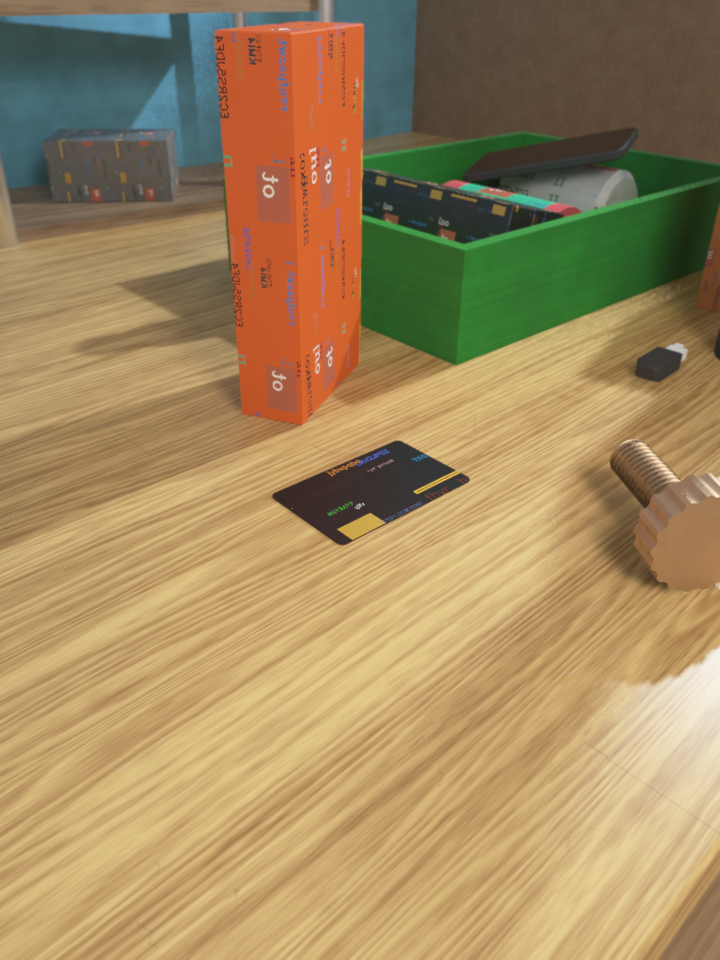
1. Compare the bolt at (672, 517) with the box at (112, 165): which one is closer to the camera?
bolt
2. distance the plug at (660, 362) and the card at (369, 491)
(in mm)
227
3. Depth reading at the card at (369, 491) in mm?
398
